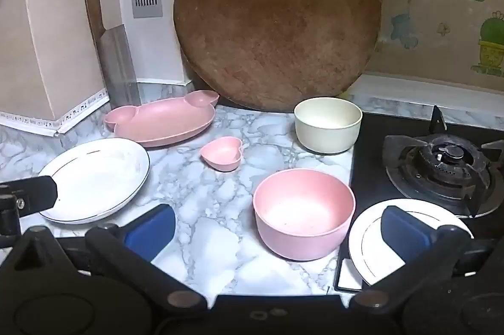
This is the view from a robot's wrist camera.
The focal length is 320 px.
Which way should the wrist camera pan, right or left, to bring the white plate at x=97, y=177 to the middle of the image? left
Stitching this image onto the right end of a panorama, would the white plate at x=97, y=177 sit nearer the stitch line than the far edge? yes
